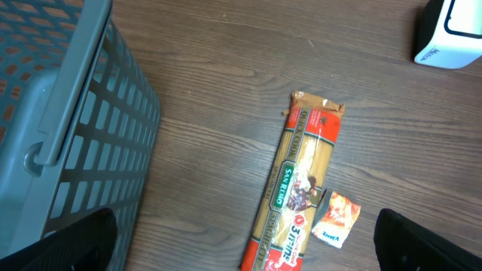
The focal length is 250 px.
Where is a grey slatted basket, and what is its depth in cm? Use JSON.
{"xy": [80, 108], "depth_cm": 16.3}
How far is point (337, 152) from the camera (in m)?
0.42
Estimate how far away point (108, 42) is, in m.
0.20
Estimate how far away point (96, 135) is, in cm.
21.7
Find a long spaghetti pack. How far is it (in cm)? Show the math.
Location: (291, 196)
Edge pixels: (268, 179), (322, 196)
Apparent span = √((322 - 268)² + (196 - 179)²) = 57 px
Physical span ≈ 8.6 cm
Distance from the camera = focal length × physical span / apparent span = 250 × 8.6 / 57 = 37.7 cm
